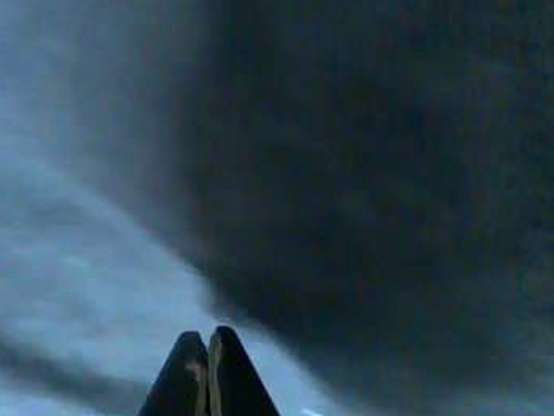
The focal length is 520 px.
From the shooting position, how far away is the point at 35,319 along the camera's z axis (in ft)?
0.437

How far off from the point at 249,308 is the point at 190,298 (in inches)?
0.59

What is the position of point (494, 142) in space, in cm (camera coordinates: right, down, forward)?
(4.1, -1.3, 10.5)

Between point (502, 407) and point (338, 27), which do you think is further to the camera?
point (502, 407)

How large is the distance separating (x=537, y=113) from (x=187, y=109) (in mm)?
68

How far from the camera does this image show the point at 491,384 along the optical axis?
12.5 centimetres

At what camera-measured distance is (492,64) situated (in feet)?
0.324

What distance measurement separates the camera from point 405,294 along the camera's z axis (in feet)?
0.392

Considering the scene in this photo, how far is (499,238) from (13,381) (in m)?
0.130

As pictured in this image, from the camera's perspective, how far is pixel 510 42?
9.7 cm

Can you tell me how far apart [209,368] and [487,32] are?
7.6cm

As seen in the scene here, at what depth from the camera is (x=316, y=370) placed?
0.128m

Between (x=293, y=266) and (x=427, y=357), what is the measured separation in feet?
0.120

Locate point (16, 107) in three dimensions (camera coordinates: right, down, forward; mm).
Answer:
(-61, -23, 112)

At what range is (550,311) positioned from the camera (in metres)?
0.117

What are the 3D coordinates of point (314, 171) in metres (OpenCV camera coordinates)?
(0.007, -0.008, 0.111)

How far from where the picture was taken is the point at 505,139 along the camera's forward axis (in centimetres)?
10.4

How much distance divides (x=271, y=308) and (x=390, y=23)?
0.223ft

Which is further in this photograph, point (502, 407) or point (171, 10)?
point (502, 407)

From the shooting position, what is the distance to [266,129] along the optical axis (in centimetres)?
10.9
